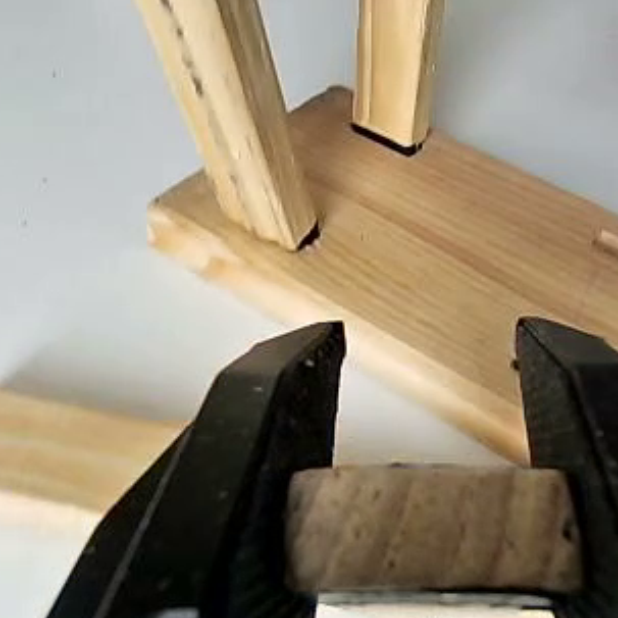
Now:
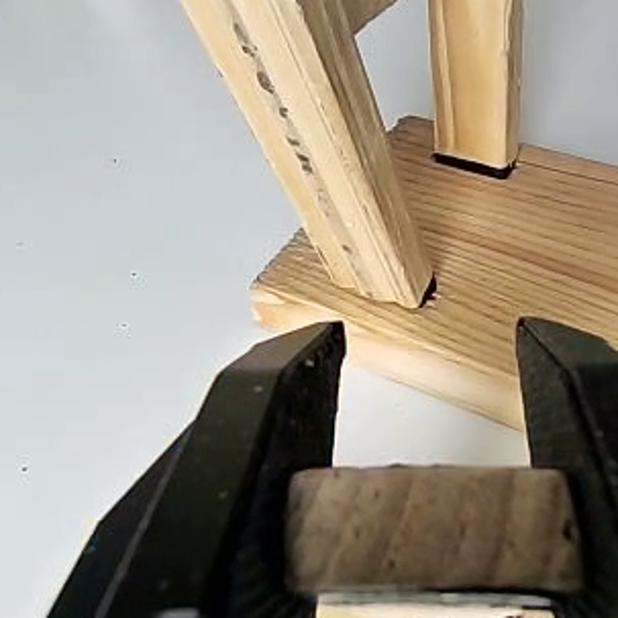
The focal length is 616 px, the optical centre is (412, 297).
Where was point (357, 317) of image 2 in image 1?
[242, 249]
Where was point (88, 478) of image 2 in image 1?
out of view
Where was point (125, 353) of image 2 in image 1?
[17, 243]
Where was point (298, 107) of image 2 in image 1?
[193, 30]
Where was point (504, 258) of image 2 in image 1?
[387, 221]
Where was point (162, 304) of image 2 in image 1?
[64, 207]
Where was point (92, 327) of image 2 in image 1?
out of view
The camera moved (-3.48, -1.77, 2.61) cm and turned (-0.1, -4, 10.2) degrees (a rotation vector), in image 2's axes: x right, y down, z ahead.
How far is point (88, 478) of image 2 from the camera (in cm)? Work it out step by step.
In image 1: out of view, so can't triangulate
Estimated depth: about 21.1 cm
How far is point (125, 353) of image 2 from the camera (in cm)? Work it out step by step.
In image 1: (17, 243)
Lens distortion: small
Without the rotation = (17, 243) rotated by (0.1, 4, -10.2) degrees = (72, 308)
Shift in x = 72 - 125 = -53 px
Pixels from centre = 72 - 412 = -340 px
Depth = (focal length * move right - pixels from centre * move ahead) / shift = (616 * (-3.48) - (-340) * 2.61) / (-53) = (-2143.68 - (-887.4)) / (-53) = -1256.28 / (-53) = 23.7 cm
